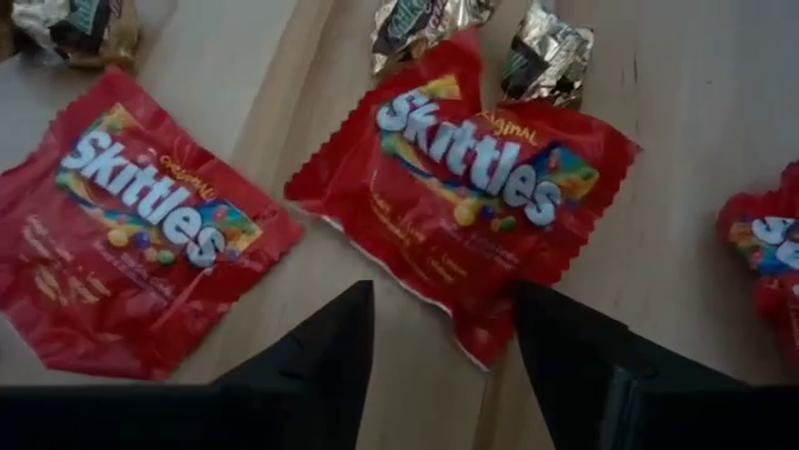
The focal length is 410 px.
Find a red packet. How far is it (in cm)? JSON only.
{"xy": [468, 181], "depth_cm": 9.6}
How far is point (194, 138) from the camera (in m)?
0.132
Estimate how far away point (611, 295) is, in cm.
11.7
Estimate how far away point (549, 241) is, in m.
0.095
